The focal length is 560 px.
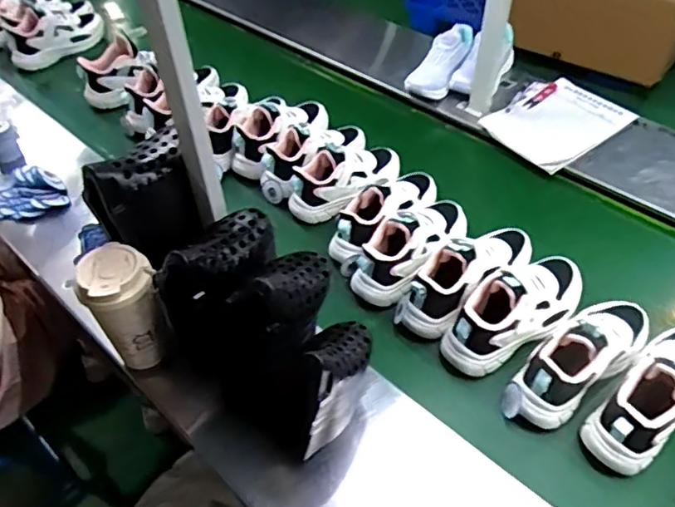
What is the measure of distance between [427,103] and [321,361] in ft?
2.60

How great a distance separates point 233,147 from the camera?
1.07 meters

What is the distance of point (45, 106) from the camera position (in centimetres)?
137.2

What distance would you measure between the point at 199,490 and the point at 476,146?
3.099ft

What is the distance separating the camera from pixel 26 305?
41.58 inches

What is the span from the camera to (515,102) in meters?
1.16

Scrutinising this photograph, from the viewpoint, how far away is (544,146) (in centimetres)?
106.7

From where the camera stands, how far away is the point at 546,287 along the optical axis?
0.79 meters

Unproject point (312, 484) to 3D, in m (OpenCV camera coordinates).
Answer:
(-0.031, 0.283, 0.688)

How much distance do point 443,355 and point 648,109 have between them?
1841mm

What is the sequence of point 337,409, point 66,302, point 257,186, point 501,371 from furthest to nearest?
point 257,186, point 66,302, point 501,371, point 337,409

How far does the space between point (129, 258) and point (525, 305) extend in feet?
1.67

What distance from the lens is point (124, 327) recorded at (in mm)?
681

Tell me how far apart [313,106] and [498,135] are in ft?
1.24

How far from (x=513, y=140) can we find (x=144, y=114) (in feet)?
2.42

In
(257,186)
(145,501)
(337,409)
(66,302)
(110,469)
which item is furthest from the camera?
(110,469)

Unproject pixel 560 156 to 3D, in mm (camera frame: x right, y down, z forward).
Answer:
(418, -181, 1047)

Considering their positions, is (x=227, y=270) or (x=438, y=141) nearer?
(x=227, y=270)

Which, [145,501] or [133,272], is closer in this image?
[133,272]

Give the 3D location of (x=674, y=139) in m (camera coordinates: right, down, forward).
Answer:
(0.652, -0.221, 1.081)

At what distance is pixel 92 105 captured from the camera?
1.32 meters

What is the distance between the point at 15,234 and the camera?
43.37 inches
